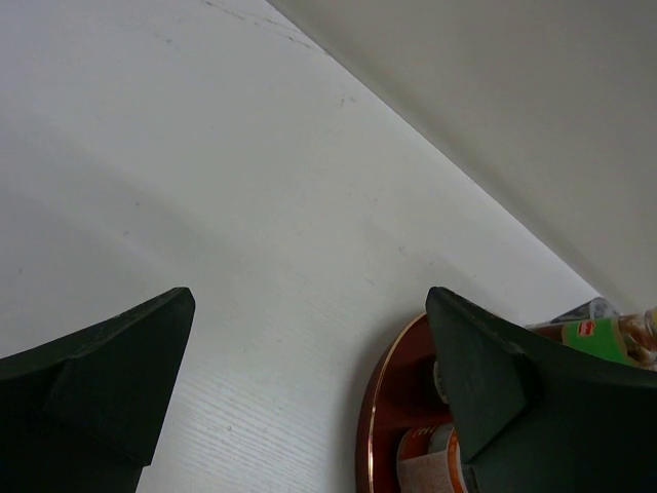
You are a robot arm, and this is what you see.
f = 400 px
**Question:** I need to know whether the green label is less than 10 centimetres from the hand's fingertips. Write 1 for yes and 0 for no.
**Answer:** 0

